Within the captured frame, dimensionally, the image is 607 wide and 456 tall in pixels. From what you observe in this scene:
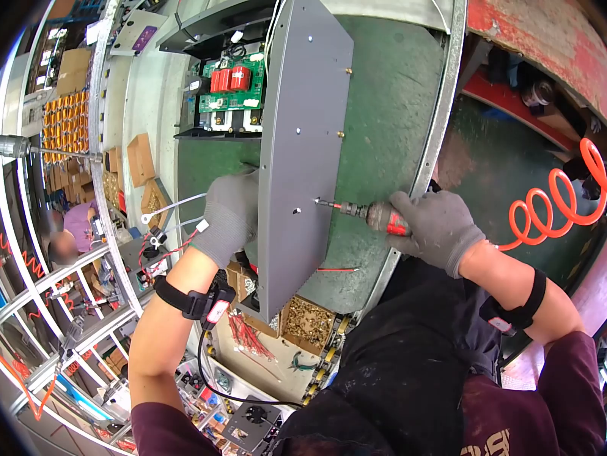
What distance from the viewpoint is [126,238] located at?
859 mm

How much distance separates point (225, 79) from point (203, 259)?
21.1cm

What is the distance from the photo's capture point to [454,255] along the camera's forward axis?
0.220 meters

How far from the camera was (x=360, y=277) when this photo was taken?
445 mm

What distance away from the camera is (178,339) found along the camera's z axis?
0.233 m

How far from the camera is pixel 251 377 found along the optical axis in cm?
107.1

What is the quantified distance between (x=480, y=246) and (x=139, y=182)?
990 millimetres

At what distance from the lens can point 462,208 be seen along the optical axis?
0.234m

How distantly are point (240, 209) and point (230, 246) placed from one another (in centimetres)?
4.4

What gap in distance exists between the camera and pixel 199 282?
25.3 cm

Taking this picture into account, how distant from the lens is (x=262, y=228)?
0.246 meters

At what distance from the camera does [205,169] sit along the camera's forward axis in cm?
55.8

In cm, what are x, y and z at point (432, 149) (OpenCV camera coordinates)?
(19.9, -12.4, 30.9)

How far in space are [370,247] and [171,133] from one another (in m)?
0.642

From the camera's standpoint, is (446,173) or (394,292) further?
(446,173)

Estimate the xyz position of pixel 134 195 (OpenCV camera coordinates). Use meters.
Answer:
(-0.776, -0.153, 0.859)

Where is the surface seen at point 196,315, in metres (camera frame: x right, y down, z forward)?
(-0.130, 0.104, 0.245)

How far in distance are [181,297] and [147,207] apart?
0.712 metres

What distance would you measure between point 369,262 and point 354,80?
32.9cm
